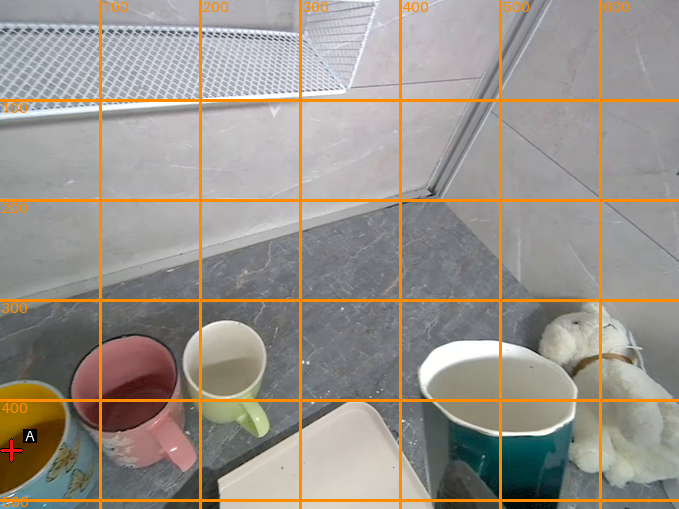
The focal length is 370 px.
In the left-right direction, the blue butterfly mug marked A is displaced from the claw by 29.7 centimeters left.
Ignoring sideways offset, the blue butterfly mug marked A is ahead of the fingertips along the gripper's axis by 17.6 centimeters.
